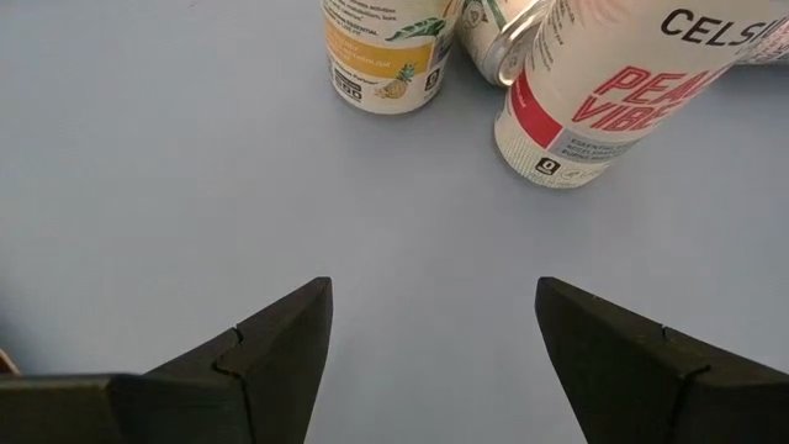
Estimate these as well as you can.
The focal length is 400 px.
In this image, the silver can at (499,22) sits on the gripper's right.
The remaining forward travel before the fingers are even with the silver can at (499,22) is 0.09 meters.
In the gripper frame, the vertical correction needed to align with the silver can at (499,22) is 0.08 meters up.
